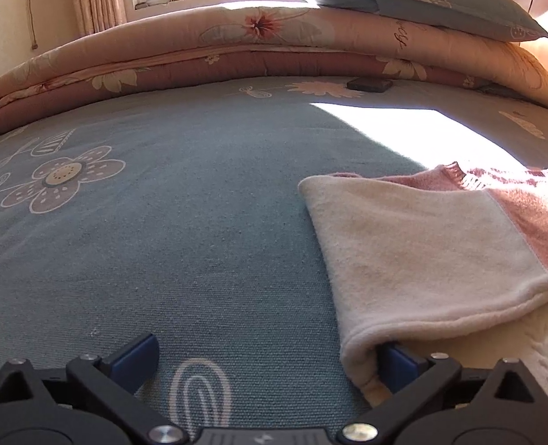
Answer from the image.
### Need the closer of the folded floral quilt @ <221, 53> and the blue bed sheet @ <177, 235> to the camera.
The blue bed sheet.

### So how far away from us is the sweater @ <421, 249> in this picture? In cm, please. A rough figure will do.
19 centimeters.

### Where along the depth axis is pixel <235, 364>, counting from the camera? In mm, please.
140 millimeters.

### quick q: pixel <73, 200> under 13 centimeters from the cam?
No.

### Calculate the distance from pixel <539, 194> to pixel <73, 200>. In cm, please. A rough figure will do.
48 centimeters.

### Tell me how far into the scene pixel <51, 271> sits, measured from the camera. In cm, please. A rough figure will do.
20 centimeters.

